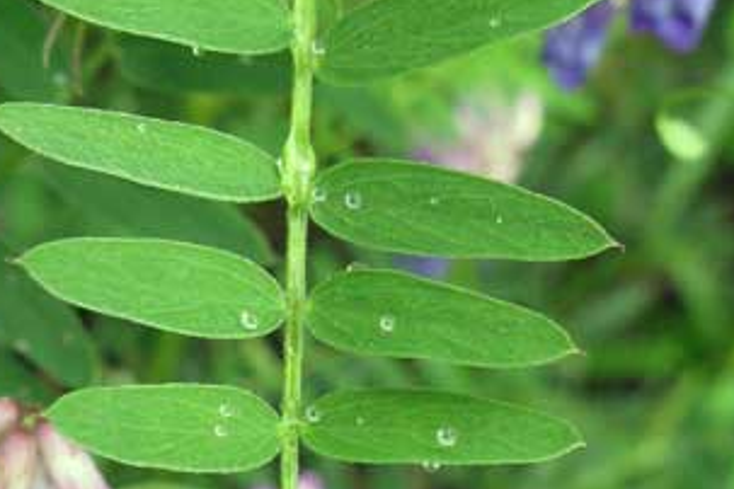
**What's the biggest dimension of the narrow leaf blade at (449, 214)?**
Around 2.3 centimetres.

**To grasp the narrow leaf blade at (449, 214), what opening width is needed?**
Around 0.6 centimetres.

